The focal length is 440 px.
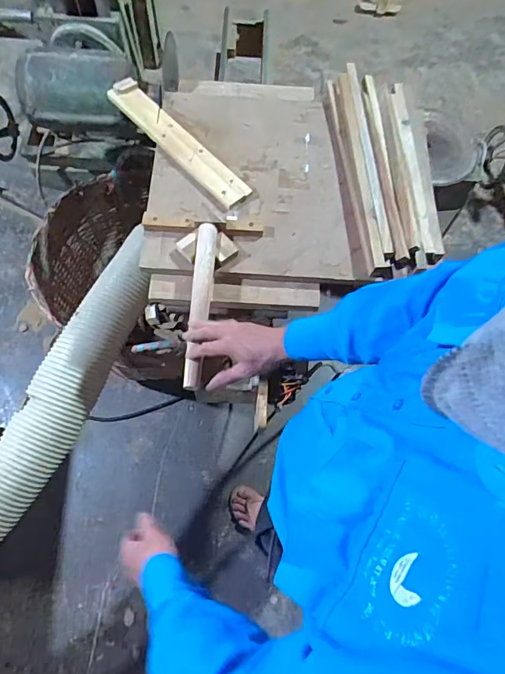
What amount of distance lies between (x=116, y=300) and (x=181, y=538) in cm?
83.7

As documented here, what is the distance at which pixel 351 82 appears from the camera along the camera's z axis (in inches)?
40.20

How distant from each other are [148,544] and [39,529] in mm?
956

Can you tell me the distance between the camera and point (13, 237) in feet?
6.271

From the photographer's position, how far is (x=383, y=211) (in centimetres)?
90.4

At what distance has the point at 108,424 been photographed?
158.8 cm

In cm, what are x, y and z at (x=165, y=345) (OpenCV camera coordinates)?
(-21.5, 2.1, 108.9)

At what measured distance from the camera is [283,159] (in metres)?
0.996

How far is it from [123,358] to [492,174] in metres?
1.442

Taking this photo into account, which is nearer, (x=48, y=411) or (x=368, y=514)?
(x=368, y=514)

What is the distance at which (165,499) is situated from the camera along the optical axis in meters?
1.495

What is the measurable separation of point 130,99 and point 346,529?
1069 millimetres

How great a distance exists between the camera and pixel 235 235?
89.2 cm

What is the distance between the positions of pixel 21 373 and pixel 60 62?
1076 mm

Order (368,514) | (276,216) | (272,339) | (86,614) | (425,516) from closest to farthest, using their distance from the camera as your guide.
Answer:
(425,516)
(368,514)
(272,339)
(276,216)
(86,614)

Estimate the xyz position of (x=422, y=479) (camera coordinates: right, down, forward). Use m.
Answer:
(0.104, 0.087, 0.270)

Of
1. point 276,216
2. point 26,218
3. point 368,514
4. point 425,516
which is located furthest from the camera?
point 26,218

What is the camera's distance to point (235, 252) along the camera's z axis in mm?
880

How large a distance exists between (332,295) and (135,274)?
520 mm

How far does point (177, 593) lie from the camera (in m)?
0.555

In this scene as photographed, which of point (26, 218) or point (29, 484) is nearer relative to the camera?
point (29, 484)

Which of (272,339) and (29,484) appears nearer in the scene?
(272,339)

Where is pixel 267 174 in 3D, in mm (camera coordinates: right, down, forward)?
(33, -364, 982)
